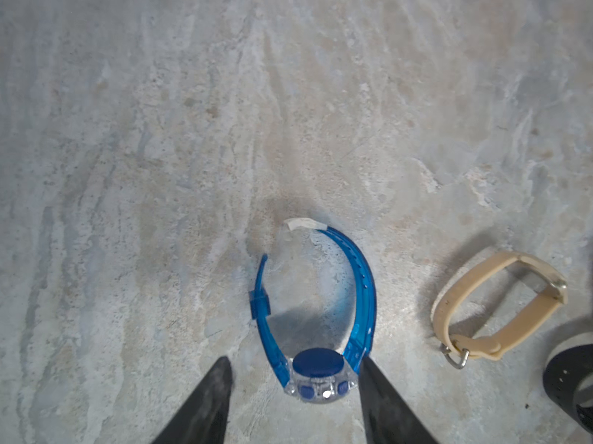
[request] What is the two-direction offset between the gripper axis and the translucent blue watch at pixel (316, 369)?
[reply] right 1.1 centimetres and down 3.5 centimetres
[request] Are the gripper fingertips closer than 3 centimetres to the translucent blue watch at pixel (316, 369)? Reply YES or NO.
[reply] NO
